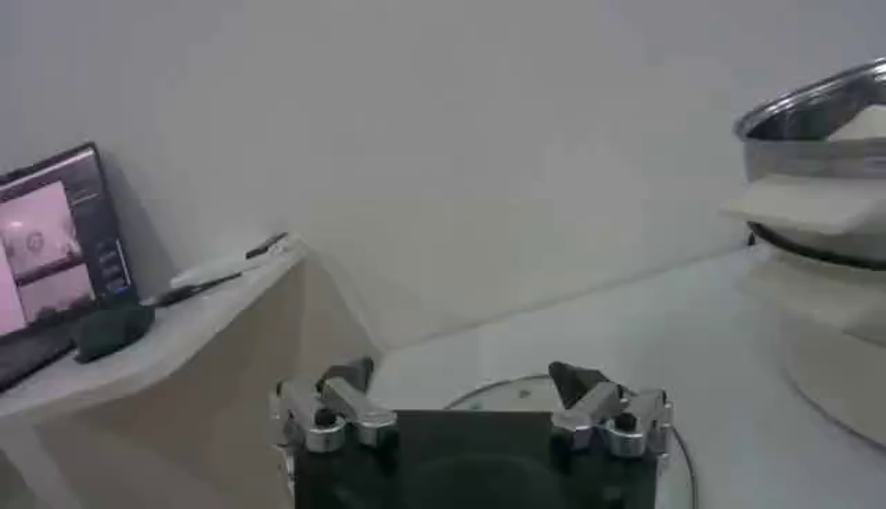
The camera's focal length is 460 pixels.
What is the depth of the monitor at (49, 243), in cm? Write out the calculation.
Actual size ≈ 23.3 cm
Edge pixels: (29, 168), (69, 317)
Size in pixels = √((69 − 29)² + (317 − 168)²) = 154 px
Distance = focal length × actual size ÷ size in pixels = 460 × 23.3 ÷ 154 = 69.6 cm
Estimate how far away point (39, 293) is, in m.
0.68
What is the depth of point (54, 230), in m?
0.68
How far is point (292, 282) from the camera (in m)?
0.72
